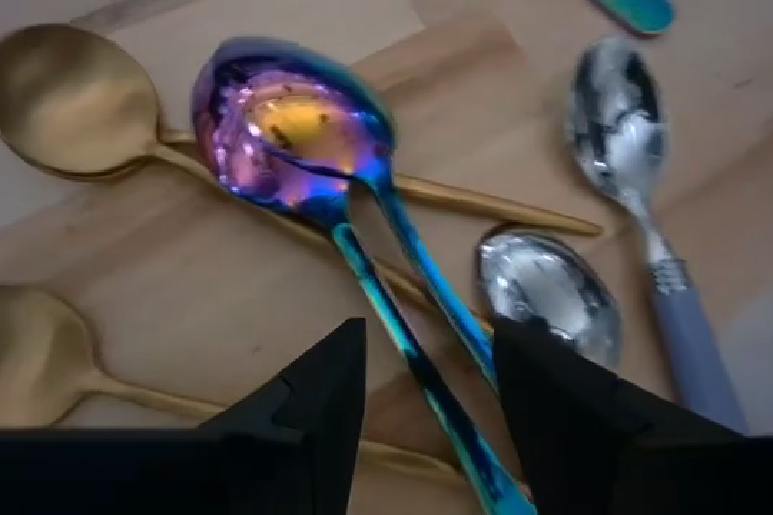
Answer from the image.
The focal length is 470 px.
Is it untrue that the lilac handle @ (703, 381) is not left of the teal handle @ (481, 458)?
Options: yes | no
no
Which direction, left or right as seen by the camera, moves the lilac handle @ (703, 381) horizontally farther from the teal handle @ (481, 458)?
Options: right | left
right
